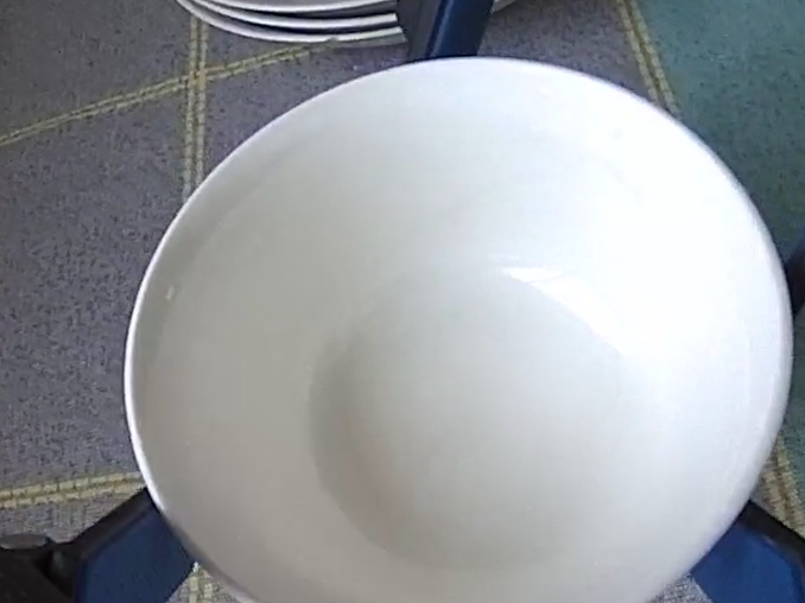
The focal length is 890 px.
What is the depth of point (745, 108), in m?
0.269
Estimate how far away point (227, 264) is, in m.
0.164
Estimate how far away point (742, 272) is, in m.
0.139
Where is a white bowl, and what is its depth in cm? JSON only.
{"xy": [456, 363], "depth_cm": 17.4}
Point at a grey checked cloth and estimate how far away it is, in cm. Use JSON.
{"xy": [17, 197], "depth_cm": 30.6}
